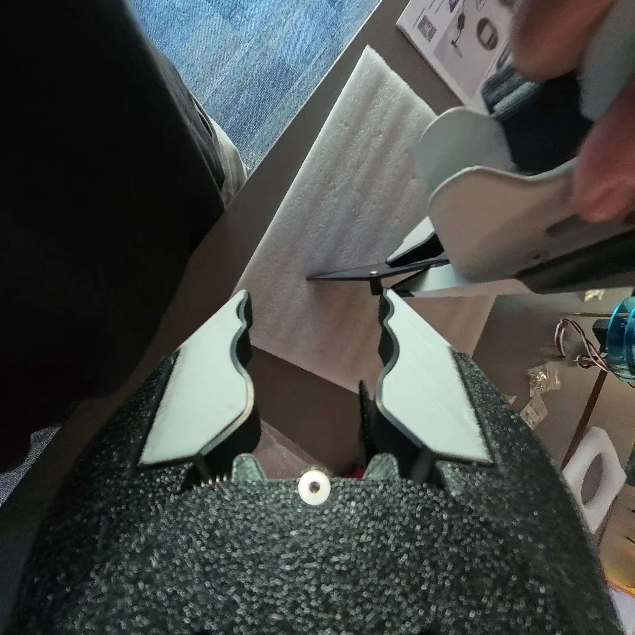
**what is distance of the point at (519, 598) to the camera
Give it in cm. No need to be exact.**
4 cm

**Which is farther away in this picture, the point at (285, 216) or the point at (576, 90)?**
the point at (285, 216)

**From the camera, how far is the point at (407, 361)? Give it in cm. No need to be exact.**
9 cm

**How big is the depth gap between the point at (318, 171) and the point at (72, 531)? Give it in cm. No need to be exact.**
20 cm

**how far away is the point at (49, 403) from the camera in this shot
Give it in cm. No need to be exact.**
15 cm

